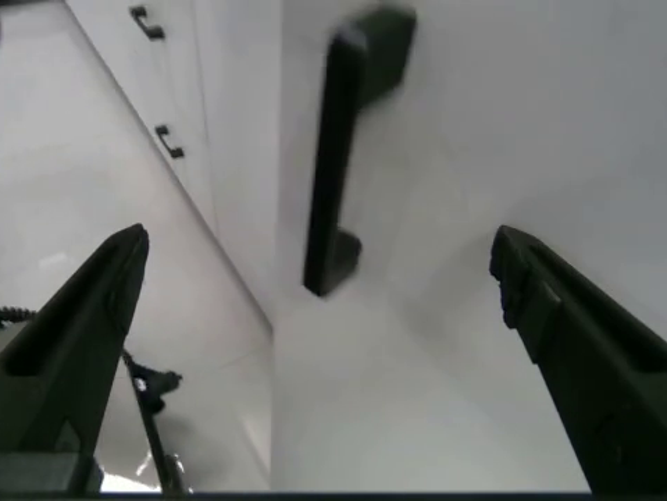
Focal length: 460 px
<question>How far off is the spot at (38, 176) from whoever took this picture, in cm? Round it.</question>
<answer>103 centimetres</answer>
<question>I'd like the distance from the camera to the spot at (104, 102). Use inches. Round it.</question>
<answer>47 inches</answer>
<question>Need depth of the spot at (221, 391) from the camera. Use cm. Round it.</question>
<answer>74 centimetres</answer>
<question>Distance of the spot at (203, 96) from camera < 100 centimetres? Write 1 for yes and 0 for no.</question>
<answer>1</answer>
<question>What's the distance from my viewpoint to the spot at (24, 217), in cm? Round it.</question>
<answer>95 centimetres</answer>
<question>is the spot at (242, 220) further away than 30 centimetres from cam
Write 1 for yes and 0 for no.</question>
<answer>1</answer>
